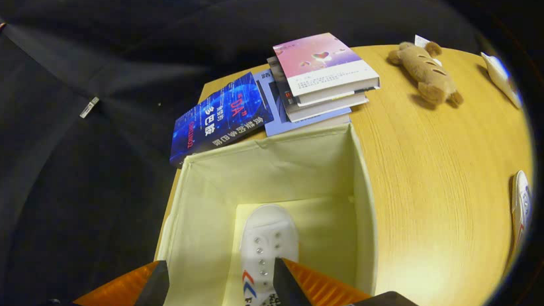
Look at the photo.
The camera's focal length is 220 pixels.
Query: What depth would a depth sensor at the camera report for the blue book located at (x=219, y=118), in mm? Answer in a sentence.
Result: The camera is separated from the blue book located at (x=219, y=118) by 407 millimeters.
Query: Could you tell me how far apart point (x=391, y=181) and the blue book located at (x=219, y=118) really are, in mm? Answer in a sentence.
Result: The actual distance between point (x=391, y=181) and the blue book located at (x=219, y=118) is close to 329 millimeters.
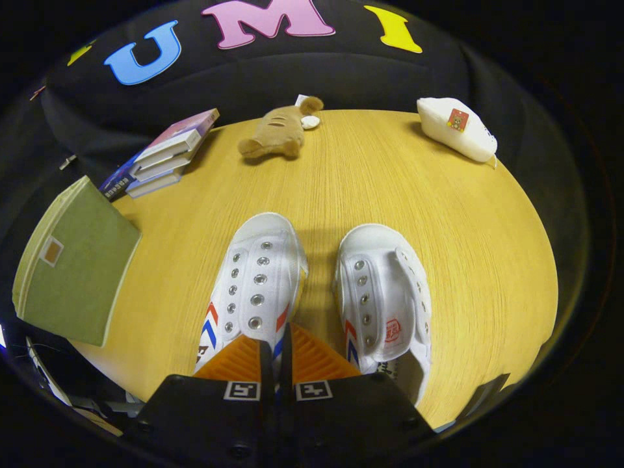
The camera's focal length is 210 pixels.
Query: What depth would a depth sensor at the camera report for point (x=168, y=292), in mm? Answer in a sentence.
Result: The camera is separated from point (x=168, y=292) by 225 millimeters.
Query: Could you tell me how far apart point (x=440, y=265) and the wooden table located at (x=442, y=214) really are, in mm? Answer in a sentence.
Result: The actual distance between point (x=440, y=265) and the wooden table located at (x=442, y=214) is close to 85 millimeters.
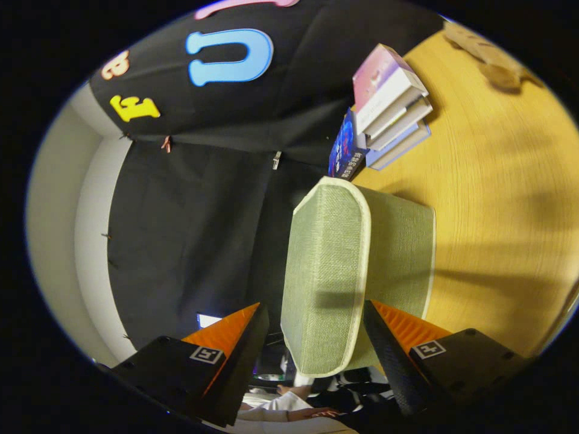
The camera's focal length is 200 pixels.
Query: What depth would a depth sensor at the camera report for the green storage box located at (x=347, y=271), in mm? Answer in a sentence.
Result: The camera is separated from the green storage box located at (x=347, y=271) by 178 millimeters.
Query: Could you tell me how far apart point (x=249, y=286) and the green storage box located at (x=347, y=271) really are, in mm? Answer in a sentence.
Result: The actual distance between point (x=249, y=286) and the green storage box located at (x=347, y=271) is close to 858 millimeters.
